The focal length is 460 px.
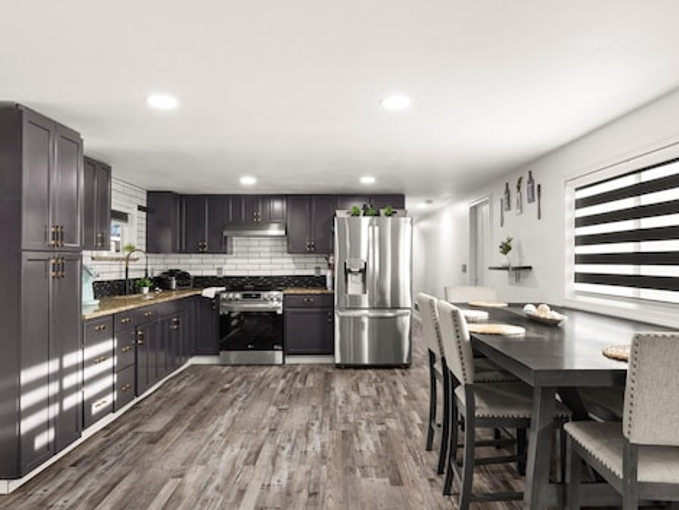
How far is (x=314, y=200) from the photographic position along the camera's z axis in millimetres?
5978

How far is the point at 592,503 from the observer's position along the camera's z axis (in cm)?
177

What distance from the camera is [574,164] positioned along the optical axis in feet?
11.6

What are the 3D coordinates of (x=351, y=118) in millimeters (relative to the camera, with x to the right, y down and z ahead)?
(76, -871, 2979)

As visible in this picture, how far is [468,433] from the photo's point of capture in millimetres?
2075

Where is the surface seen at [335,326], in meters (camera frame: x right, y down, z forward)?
(-0.05, 0.86, 5.46)

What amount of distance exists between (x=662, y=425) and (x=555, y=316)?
1.21m

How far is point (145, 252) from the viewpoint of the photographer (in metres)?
5.77

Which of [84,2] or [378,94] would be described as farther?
[378,94]

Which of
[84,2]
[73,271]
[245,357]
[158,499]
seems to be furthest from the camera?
[245,357]

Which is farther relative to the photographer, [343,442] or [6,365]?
[343,442]

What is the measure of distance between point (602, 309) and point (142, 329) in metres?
3.77

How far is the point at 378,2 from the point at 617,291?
2.53 meters

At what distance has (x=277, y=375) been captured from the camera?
5080 mm

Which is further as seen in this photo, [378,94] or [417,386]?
[417,386]

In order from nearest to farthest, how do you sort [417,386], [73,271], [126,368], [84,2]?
[84,2] < [73,271] < [126,368] < [417,386]

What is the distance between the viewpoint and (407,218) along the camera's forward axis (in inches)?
211

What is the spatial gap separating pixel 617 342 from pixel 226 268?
5029 mm

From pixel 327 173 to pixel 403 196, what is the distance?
170 centimetres

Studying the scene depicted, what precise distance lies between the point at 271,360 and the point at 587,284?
359 centimetres

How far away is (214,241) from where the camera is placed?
19.7 ft

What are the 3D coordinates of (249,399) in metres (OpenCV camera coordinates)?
(-0.82, 1.33, 4.21)

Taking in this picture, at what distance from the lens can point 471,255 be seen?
648 cm
